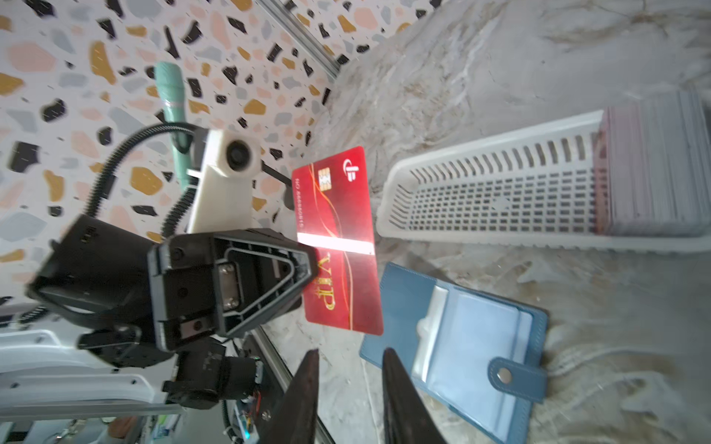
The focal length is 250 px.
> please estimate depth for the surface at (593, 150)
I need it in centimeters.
21.9 centimeters from the camera.
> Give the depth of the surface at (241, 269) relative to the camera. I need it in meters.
0.172 meters, roughly.
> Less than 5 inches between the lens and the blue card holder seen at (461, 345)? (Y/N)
N.
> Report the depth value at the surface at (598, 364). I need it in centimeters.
I'd say 17.6 centimeters.
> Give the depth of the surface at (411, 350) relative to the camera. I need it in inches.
Its depth is about 10.5 inches.
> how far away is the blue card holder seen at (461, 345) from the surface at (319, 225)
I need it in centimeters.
Somewhere around 19.2 centimeters.
